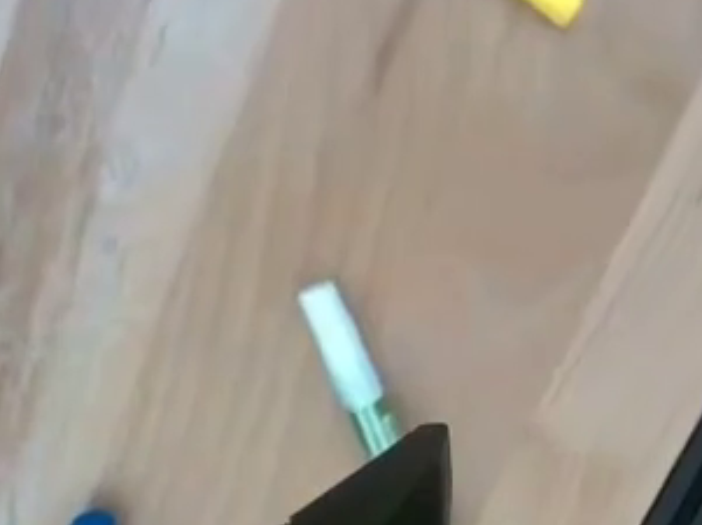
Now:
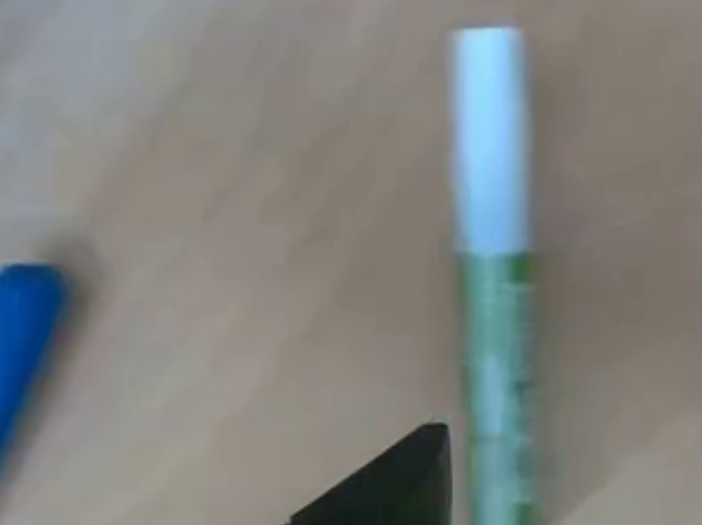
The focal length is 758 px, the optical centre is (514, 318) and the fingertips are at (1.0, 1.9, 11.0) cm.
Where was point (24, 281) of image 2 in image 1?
[88, 522]
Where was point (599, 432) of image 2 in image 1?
[472, 473]
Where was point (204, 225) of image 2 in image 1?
[182, 456]
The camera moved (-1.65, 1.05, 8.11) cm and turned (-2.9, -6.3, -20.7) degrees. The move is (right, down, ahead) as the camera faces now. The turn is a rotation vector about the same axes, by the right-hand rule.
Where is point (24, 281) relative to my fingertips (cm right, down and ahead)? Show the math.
In image 1: (88, 522)
Lens distortion: small
Corrected for the turn = (88, 522) rotated by (2.9, 6.3, 20.7) degrees = (158, 334)
Shift in x = 158 − 24 = 134 px
Pixels from centre = 158 − 514 = -356 px
Depth = (focal length × move right − pixels from centre × move ahead) ÷ shift = (758 × (-1.65) − (-356) × 8.11) ÷ 134 = (-1250.7 − (-2887.16)) ÷ 134 = 1636.46 ÷ 134 = 12.2 cm
Right of the camera = (x − centre x) × depth ÷ focal length = (24 − 514) × 12.2 ÷ 758 = -7.9 cm
Down from the camera = (y − centre y) × depth ÷ focal length = (281 − 318) × 12.2 ÷ 758 = -0.6 cm
From the fingertips = (right, down, depth) − fingertips = (-7.9, -0.6, 12.2) − (1.0, 1.9, 11.0) = (-8.9, -2.5, 1.2) cm
Between the fingers? no
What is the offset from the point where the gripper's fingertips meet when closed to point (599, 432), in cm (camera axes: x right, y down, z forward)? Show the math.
In image 1: (472, 473)
Lens distortion: small
Corrected for the turn = (472, 473) rotated by (2.9, 6.3, 20.7) degrees = (509, 424)
Shift in x = 509 − 599 = -90 px
Pixels from centre = 509 − 514 = -5 px
Depth = (focal length × move right − pixels from centre × move ahead) ÷ shift = (758 × (-1.65) − (-5) × 8.11) ÷ (-90) = (-1250.7 − (-40.55)) ÷ (-90) = -1210.15 ÷ (-90) = 13.4 cm
Right of the camera = (x − centre x) × depth ÷ focal length = (599 − 514) × 13.4 ÷ 758 = 1.5 cm
Down from the camera = (y − centre y) × depth ÷ focal length = (432 − 318) × 13.4 ÷ 758 = 2.0 cm
From the fingertips = (right, down, depth) − fingertips = (1.5, 2.0, 13.4) − (1.0, 1.9, 11.0) = (0.5, 0.1, 2.4) cm
Between the fingers? no
